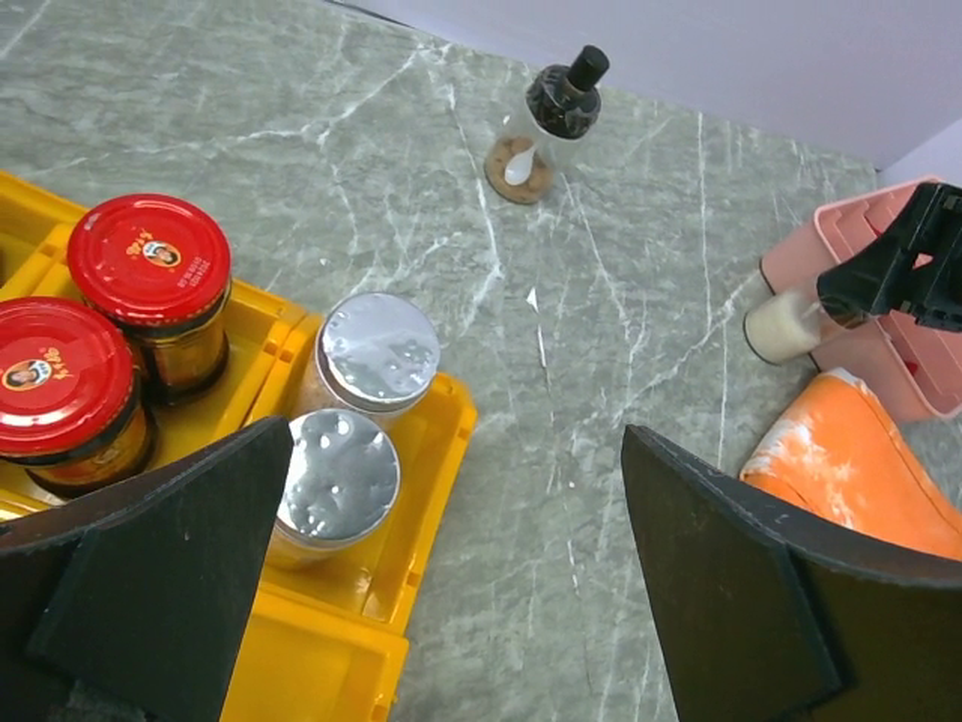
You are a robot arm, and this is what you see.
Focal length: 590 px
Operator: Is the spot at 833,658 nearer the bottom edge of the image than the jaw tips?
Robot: Yes
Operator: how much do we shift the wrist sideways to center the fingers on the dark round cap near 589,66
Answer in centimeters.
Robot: 8.4 cm to the right
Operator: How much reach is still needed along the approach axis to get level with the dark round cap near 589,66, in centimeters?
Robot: Approx. 37.2 cm
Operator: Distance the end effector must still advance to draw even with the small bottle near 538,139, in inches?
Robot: Approx. 14.5 in
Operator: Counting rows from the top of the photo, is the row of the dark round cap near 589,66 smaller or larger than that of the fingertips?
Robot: Smaller
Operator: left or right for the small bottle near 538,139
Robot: Right
